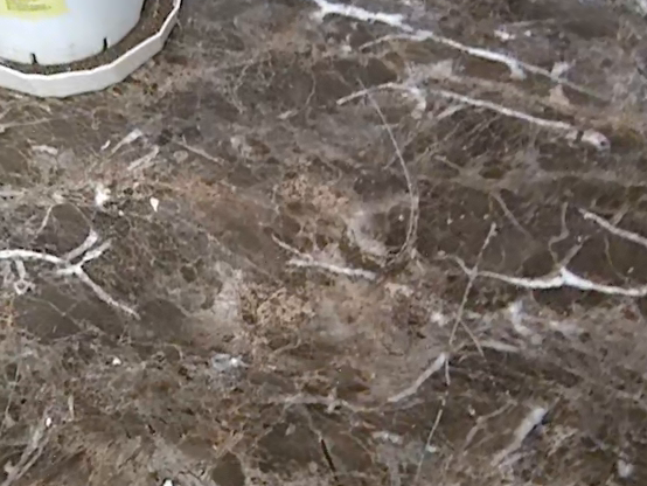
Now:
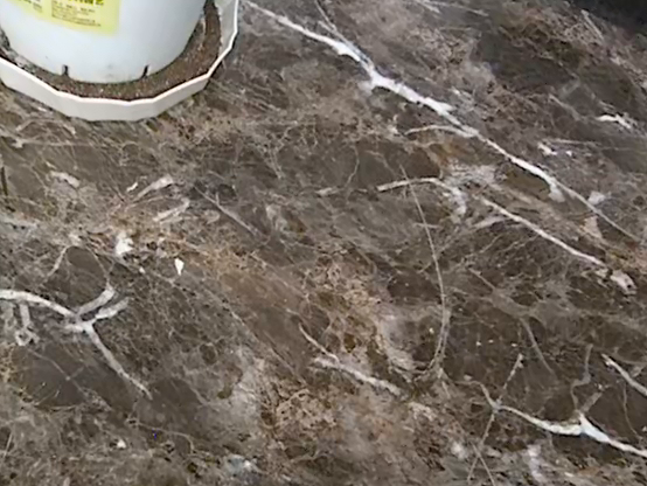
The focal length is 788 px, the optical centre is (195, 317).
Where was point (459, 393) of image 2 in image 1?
[434, 268]
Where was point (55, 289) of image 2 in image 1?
[45, 242]
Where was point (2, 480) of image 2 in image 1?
[14, 406]
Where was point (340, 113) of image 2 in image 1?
[294, 44]
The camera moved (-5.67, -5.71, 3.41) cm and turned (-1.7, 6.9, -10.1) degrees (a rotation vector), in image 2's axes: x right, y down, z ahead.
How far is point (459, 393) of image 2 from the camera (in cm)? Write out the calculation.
Match in image 1: (434, 268)
Lens distortion: small
With the camera's turn undone = (434, 268) rotated by (1.7, -6.9, 10.1) degrees = (341, 280)
Disparity in x = 341 - 459 = -118 px
Pixels from centre = 341 - 195 = 146 px
Depth = (focal length × move right - pixels from centre × move ahead) / disparity = (788 × (-5.67) - 146 × 3.41) / (-118) = (-4467.96 - 497.86) / (-118) = -4965.82 / (-118) = 42.1 cm
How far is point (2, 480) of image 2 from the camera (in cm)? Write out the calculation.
Match in image 1: (14, 406)
Lens distortion: small, but non-square pixels can throw off triangulation
Depth ≈ 34.4 cm
